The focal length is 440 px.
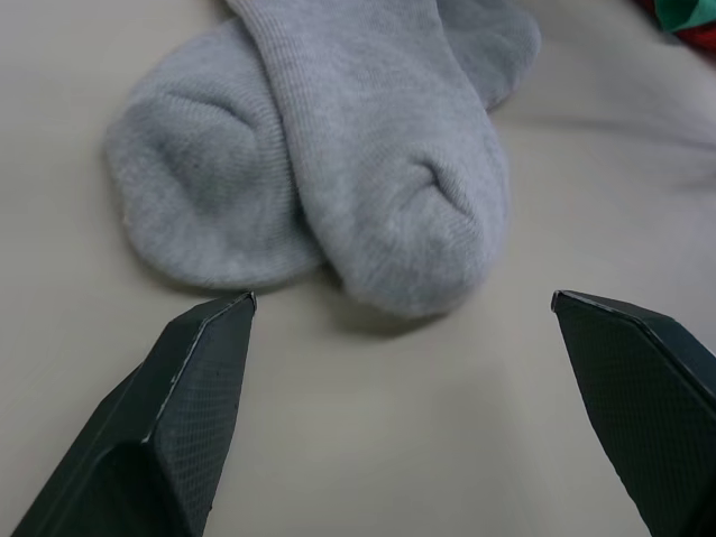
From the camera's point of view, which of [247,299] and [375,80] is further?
[375,80]

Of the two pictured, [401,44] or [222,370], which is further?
[401,44]

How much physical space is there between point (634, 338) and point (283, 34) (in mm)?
115

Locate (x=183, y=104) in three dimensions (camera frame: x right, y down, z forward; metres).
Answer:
(-0.041, -0.038, 0.102)

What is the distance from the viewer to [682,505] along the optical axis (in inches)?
2.42

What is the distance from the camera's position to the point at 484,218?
10.9 cm

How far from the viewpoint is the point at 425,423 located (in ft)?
0.345

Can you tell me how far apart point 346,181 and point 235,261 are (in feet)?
0.106

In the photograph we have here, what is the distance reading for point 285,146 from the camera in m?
0.107

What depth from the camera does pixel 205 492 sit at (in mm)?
68

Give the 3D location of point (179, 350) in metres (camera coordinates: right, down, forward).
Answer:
(-0.027, 0.012, 0.067)

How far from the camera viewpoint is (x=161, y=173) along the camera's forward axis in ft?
0.326

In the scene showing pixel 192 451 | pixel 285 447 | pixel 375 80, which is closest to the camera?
pixel 192 451

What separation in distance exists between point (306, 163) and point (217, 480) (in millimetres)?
69

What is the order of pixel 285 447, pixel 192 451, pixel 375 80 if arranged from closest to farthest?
pixel 192 451
pixel 285 447
pixel 375 80

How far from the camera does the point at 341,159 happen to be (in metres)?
0.108

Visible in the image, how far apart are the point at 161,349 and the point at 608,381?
0.077 meters

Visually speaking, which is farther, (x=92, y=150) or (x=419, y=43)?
(x=419, y=43)

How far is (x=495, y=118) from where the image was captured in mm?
167

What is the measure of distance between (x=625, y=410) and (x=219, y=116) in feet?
0.338

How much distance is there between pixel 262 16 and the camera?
127 millimetres

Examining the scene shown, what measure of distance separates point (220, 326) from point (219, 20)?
0.104m

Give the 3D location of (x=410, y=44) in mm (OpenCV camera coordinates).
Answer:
(18, -78, 152)
